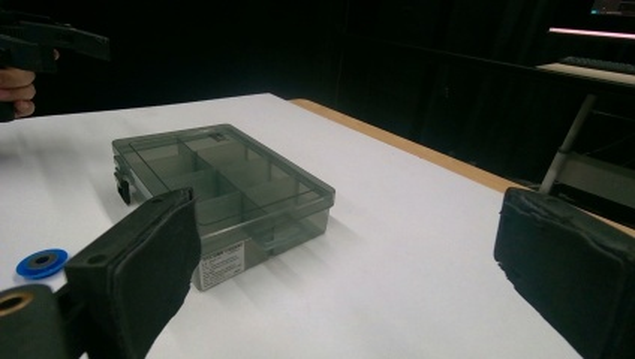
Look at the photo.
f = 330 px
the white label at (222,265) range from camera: 23.4 cm
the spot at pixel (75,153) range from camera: 39.3 cm
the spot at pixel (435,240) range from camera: 31.6 cm
